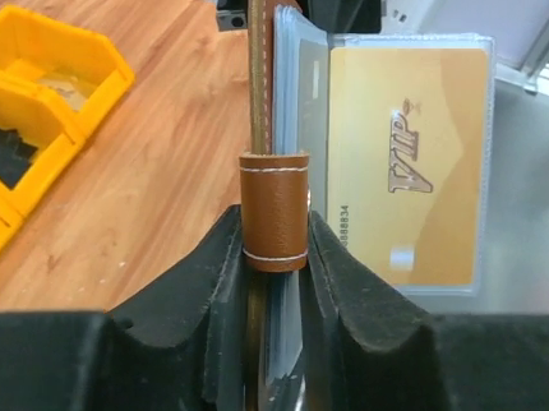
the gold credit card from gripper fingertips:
64 mm.
